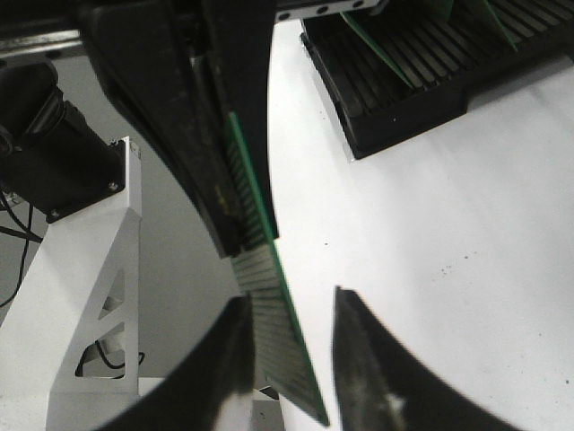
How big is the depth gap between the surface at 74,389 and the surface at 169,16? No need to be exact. approx. 14 inches
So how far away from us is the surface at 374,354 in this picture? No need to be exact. approx. 3 inches
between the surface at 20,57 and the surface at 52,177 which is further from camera the surface at 52,177
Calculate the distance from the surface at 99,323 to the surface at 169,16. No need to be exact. approx. 17 inches
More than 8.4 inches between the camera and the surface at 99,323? yes
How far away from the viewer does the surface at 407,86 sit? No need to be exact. approx. 13 inches
